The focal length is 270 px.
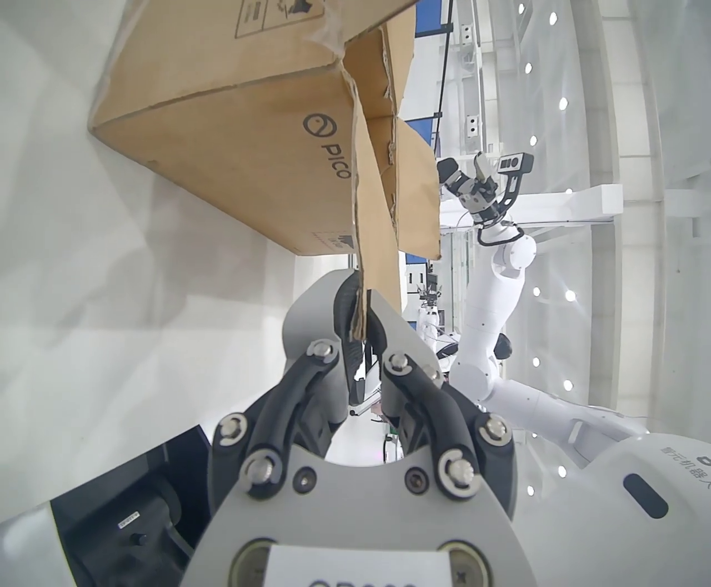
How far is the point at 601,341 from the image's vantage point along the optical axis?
675.9cm

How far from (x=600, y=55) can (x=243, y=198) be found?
373.33 inches

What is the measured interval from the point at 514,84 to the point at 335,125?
10156mm

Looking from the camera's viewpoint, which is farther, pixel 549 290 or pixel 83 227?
pixel 549 290

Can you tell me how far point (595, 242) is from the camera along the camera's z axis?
21.926 ft

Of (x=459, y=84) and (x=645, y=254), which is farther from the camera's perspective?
(x=459, y=84)

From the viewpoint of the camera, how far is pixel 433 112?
11.584ft

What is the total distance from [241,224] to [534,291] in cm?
925.1

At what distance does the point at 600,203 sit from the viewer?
18.701 feet

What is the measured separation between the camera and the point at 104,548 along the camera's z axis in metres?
0.410

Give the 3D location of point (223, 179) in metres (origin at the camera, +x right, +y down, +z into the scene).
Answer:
(-0.110, -0.090, 0.206)

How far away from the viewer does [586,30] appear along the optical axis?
5.538m

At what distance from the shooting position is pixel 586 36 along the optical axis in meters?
5.592

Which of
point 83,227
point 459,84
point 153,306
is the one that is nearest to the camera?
point 83,227

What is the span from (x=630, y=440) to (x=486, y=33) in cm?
1056.0

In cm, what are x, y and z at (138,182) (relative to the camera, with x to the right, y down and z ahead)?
(-16.3, -8.0, 18.4)

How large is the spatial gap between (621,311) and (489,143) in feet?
18.436

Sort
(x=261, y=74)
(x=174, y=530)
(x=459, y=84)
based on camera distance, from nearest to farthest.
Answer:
(x=261, y=74)
(x=174, y=530)
(x=459, y=84)

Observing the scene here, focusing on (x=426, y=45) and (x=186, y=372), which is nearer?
(x=186, y=372)

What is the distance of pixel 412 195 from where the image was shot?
0.452m

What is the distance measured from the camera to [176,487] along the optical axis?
0.563 metres

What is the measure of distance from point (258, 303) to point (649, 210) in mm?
8766

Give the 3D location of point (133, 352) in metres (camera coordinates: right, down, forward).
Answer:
(-0.161, 0.042, 0.178)
